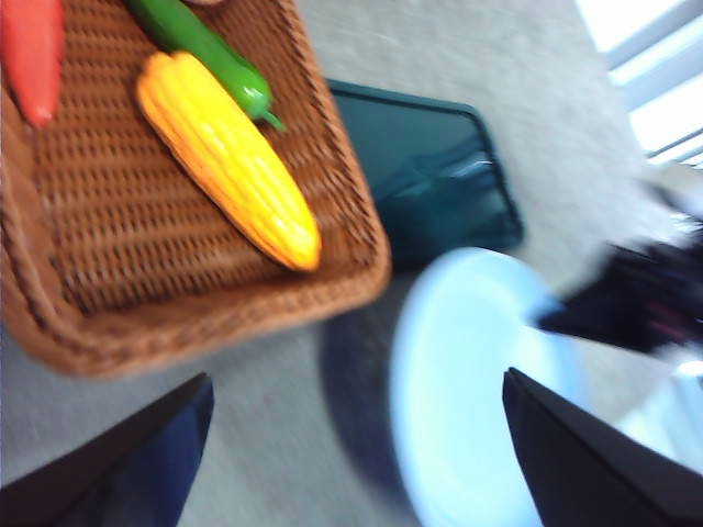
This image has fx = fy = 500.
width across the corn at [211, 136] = 4.6 cm
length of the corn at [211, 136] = 14.8 cm
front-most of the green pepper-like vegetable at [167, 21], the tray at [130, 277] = The tray
